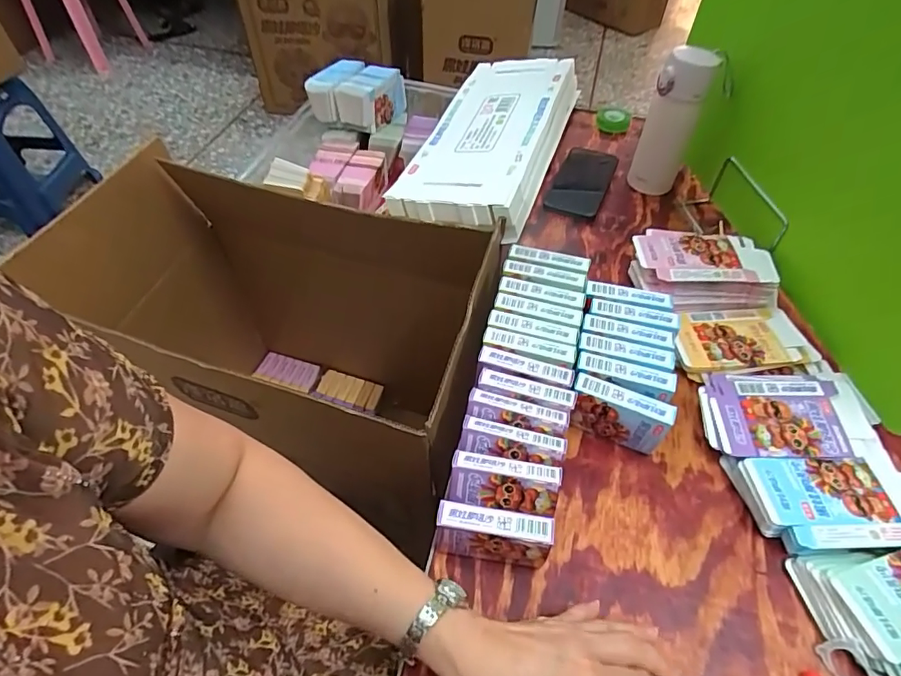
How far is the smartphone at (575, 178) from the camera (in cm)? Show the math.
Opposite edges: (594, 150), (566, 214)
Actual size across the view ≈ 10.6 cm
Size in pixels = √((594 - 566)² + (214 - 150)²) = 70 px
Focal length ≈ 510 px
Distance = focal length · actual size / size in pixels = 510 · 10.6 / 70 = 77.2 cm
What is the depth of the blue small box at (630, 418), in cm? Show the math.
Opposite edges: (574, 389), (673, 426)
Actual size across the view ≈ 10.3 cm
Size in pixels = √((673 - 574)² + (426 - 389)²) = 106 px
Distance = focal length · actual size / size in pixels = 510 · 10.3 / 106 = 49.6 cm
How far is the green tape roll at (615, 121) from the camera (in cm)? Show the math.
Opposite edges: (595, 120), (631, 120)
Actual size across the view ≈ 6.2 cm
Size in pixels = 631 - 595 = 36 px
Distance = focal length · actual size / size in pixels = 510 · 6.2 / 36 = 87.8 cm
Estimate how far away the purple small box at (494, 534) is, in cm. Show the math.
Opposite edges: (437, 525), (552, 544)
Actual size across the view ≈ 9.8 cm
Size in pixels = √((552 - 437)² + (544 - 525)²) = 117 px
Distance = focal length · actual size / size in pixels = 510 · 9.8 / 117 = 42.7 cm
